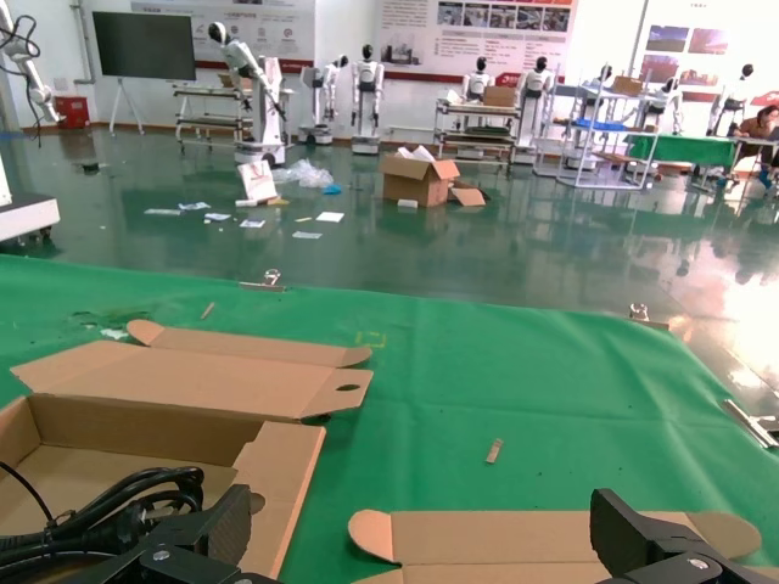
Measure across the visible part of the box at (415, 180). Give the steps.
Real size ≈ 56.5 cm
Endpoints: (383, 178), (448, 184)
Size in pixels = √((448 - 383)² + (184 - 178)²) = 65 px
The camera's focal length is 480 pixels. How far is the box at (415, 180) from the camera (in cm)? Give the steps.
Depth = focal length × real size / size in pixels = 480 × 56.5 / 65 = 417.2 cm
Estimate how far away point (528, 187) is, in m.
4.826
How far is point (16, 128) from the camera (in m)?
5.305
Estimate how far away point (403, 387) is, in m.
0.538
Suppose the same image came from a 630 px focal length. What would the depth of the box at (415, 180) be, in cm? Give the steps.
Depth = focal length × real size / size in pixels = 630 × 56.5 / 65 = 547.6 cm
